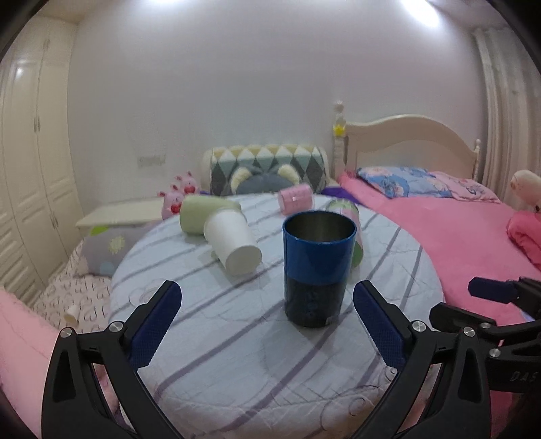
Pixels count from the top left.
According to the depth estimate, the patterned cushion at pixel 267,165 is forty-four inches from the camera.
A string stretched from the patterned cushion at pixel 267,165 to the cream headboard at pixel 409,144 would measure forty-three inches.
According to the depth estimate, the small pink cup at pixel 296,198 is seventeen inches from the camera.
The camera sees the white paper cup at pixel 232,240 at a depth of ten inches.
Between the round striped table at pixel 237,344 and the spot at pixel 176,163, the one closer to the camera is the round striped table at pixel 237,344.
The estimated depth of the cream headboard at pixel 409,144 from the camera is forty-eight inches.
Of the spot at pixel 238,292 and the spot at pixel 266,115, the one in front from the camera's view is the spot at pixel 238,292.
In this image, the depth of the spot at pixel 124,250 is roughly thirty-five inches.
